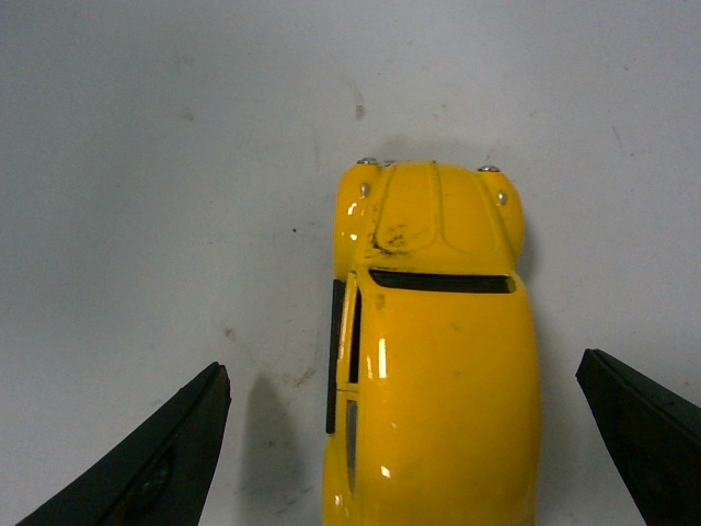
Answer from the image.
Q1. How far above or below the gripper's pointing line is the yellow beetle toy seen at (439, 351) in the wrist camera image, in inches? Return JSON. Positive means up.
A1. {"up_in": 0.6}

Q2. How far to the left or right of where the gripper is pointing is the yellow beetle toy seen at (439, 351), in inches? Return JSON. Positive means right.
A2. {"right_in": 0.4}

